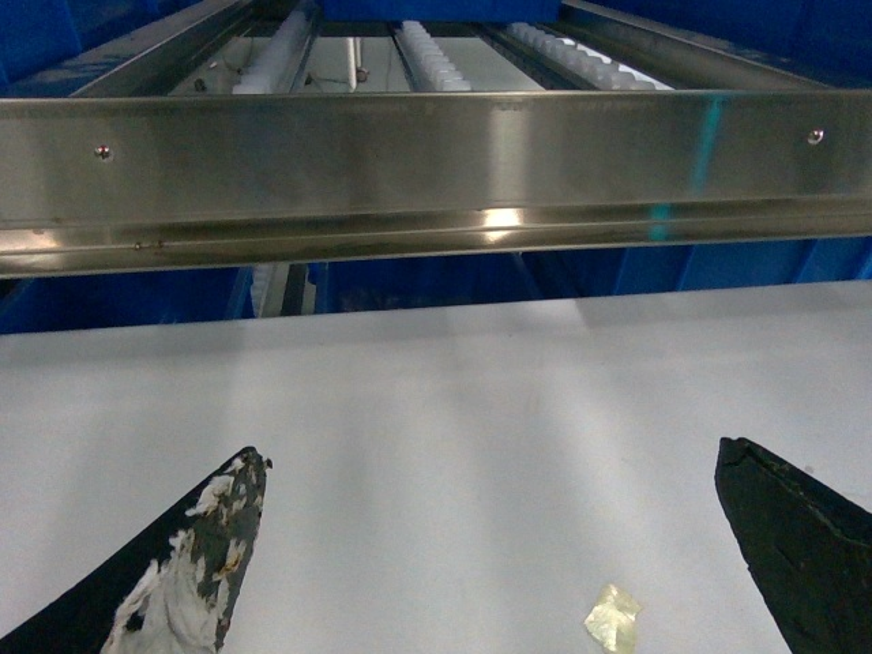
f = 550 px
Would the gripper have to move left or right to meet the shiny steel shelf rail @ (156, 183)?
[1] right [2] left
[2]
By how much should the gripper move forward to bring its tips level with the shiny steel shelf rail @ (156, 183)?
[1] 0.921 m [2] 0.459 m [3] 1.849 m [4] 0.228 m
[4]
